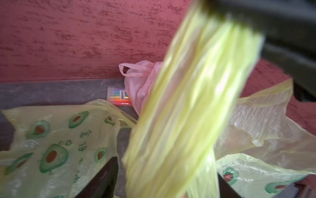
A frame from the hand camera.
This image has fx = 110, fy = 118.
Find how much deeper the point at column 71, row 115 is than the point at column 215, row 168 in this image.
27.5 cm

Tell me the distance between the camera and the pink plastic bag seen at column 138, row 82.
43.5 cm

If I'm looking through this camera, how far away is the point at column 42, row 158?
25.5 cm

